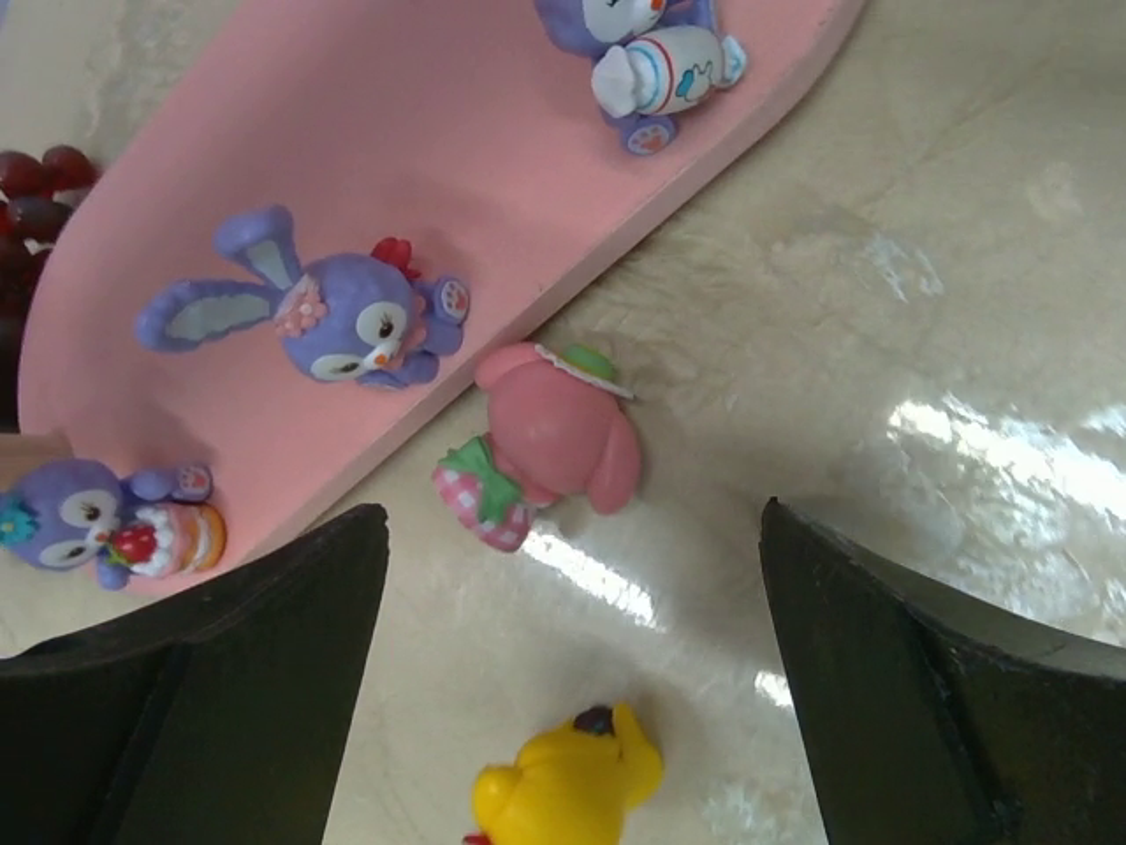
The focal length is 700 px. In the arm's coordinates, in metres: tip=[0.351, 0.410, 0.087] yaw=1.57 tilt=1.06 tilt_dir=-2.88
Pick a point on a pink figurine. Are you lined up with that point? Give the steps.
Pink figurine: at (560, 439)
Where the gripper would land if lowered straight down: (667, 518)
Error right in the picture ≈ -0.019 m
Error up in the picture ≈ 0.022 m
Picture right, in the arm's axes = (cos(yaw), sin(yaw)) = (cos(1.57), sin(1.57)) = (0.001, 1.000)
Picture up, in the arm's axes = (-sin(yaw), cos(yaw)) = (-1.000, 0.001)
Move = error right × picture right + error up × picture up = -0.019 × (0.001, 1.000) + 0.022 × (-1.000, 0.001) = (-0.022, -0.019) m
Target = tip + move = (0.351, 0.410) + (-0.022, -0.019) = (0.329, 0.391) m
Length of the move = √((-0.022)² + (-0.019)²) = 0.029 m
Lined up (within 0.02 m)? 0.029 ≥ 0.02, so no
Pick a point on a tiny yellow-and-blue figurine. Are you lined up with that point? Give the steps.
Tiny yellow-and-blue figurine: at (572, 784)
Where the gripper would land if lowered straight down: (667, 518)
Error right in the picture ≈ -0.012 m
Error up in the picture ≈ -0.065 m
Picture right, in the arm's axes = (cos(yaw), sin(yaw)) = (cos(1.57), sin(1.57)) = (0.001, 1.000)
Picture up, in the arm's axes = (-sin(yaw), cos(yaw)) = (-1.000, 0.001)
Move = error right × picture right + error up × picture up = -0.012 × (0.001, 1.000) + (-0.065) × (-1.000, 0.001) = (0.065, -0.012) m
Target = tip + move = (0.351, 0.410) + (0.065, -0.012) = (0.416, 0.398) m
Length of the move = √(0.065² + (-0.012)²) = 0.066 m
Lined up (within 0.02 m)? 0.066 ≥ 0.02, so no
